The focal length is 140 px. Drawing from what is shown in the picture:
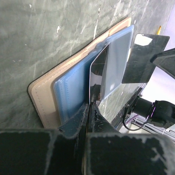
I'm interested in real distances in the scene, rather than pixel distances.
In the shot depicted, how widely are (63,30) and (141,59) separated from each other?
156 millimetres

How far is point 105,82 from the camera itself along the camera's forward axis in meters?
0.173

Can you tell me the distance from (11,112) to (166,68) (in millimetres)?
224

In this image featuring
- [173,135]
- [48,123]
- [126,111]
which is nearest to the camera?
[48,123]

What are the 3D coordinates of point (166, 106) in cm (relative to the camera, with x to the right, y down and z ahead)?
(26.4, 6.4, 45.6)

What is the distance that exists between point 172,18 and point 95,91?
0.669 meters

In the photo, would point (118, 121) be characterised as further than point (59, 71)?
Yes

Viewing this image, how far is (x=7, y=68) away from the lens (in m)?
0.075

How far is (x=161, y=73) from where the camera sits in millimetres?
712

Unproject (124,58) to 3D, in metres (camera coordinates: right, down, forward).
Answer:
(0.051, -0.040, 0.195)

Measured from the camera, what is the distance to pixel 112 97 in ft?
0.880

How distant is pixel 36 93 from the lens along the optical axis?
0.303 feet

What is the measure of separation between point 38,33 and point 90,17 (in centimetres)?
5.3

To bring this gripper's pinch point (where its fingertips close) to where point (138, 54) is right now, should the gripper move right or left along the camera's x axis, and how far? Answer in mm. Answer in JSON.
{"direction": "right", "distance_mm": 66}

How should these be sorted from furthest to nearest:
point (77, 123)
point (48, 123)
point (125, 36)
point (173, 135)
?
point (173, 135), point (125, 36), point (48, 123), point (77, 123)

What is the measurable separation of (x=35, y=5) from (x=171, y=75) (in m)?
0.224

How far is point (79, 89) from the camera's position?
0.404 feet

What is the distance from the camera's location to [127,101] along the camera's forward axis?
17.40 inches

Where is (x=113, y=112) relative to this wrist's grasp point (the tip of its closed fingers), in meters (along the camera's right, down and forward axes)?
(0.049, 0.037, 0.176)

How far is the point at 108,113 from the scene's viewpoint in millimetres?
289

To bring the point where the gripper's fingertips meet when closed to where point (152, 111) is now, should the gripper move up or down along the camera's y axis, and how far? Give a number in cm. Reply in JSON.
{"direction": "down", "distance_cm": 6.1}

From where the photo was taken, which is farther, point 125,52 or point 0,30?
point 125,52

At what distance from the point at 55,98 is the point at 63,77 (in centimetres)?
1.8

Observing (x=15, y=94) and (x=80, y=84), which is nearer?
(x=15, y=94)

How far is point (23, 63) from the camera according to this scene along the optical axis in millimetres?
81

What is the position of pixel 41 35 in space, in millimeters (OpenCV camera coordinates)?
(-26, -30, 84)

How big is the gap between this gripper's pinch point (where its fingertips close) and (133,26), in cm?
11.0
